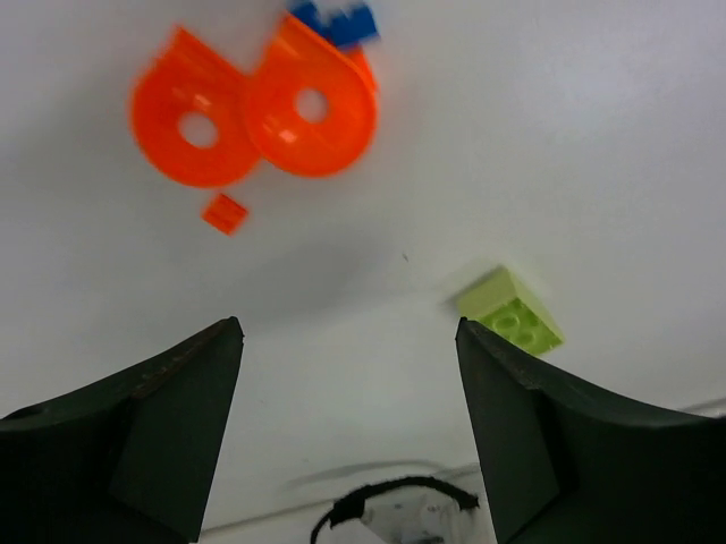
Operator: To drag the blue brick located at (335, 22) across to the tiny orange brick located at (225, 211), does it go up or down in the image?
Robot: down
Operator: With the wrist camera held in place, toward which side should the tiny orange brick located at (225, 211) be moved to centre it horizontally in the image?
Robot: right
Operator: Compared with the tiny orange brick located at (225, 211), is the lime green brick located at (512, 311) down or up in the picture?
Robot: down
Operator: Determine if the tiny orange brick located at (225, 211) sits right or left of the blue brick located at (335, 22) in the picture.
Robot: left
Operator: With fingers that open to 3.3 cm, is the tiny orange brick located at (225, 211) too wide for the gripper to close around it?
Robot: No.
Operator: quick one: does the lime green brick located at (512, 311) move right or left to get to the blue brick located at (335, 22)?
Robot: left
